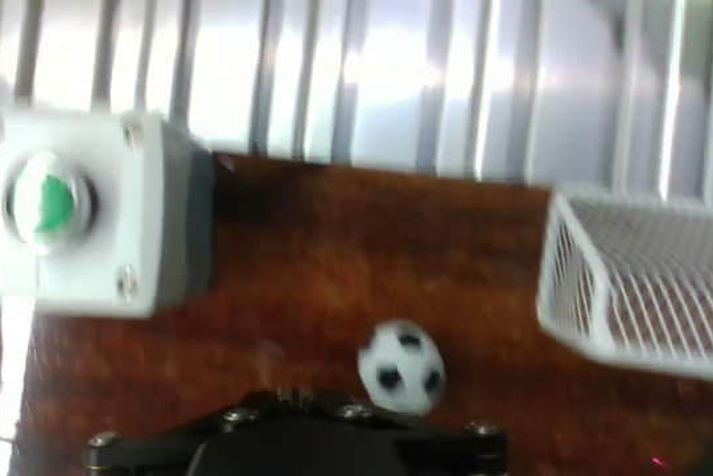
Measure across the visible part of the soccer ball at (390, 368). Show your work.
Real span ≈ 3.6 cm
Endpoints: (359, 368), (442, 368)
Span in pixels = 442 - 359 = 83 px
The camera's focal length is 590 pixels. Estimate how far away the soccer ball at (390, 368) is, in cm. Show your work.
Distance = focal length × real span / span in pixels = 590 × 3.6 / 83 = 25.6 cm
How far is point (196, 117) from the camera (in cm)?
28.9
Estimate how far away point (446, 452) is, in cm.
11.9
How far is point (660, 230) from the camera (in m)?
0.257
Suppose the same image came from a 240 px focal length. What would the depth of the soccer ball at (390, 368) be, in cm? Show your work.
Distance = focal length × real span / span in pixels = 240 × 3.6 / 83 = 10.4 cm
